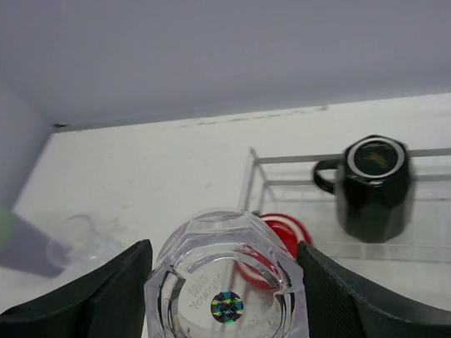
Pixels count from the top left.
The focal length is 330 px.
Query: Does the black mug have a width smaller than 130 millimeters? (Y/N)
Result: Y.
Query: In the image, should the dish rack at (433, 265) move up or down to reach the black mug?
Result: up
